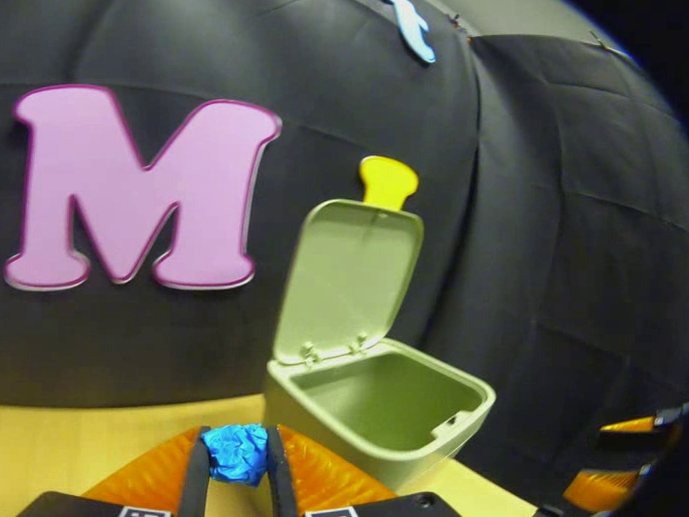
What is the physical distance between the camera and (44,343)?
29.6cm

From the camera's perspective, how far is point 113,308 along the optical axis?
35.9cm

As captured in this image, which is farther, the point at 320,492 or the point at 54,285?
the point at 54,285

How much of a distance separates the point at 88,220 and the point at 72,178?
0.222ft

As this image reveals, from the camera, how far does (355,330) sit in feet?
1.26

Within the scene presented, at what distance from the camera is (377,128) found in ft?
1.83

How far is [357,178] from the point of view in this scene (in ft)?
1.83

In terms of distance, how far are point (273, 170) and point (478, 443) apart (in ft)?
2.83

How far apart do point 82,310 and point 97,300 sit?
3.0 centimetres

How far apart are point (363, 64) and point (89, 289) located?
2.061 ft

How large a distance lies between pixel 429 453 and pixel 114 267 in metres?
0.43

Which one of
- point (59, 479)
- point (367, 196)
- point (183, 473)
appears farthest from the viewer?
point (367, 196)

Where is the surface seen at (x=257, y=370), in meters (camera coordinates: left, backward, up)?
(0.161, -0.577, -0.249)

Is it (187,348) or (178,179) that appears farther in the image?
(187,348)

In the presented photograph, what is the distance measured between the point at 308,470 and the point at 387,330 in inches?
13.85

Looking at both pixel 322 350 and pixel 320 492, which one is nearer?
pixel 320 492

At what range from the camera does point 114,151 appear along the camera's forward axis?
30.3 cm

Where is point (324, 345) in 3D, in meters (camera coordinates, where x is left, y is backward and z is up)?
(0.019, -0.358, -0.112)

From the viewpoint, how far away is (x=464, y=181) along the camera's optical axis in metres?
0.82

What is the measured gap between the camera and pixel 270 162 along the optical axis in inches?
17.74

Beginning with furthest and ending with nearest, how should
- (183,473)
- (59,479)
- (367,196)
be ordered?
(367,196) → (59,479) → (183,473)

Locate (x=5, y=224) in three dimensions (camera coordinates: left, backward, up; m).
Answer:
(0.403, -0.227, 0.066)

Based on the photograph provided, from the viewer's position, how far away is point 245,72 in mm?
392
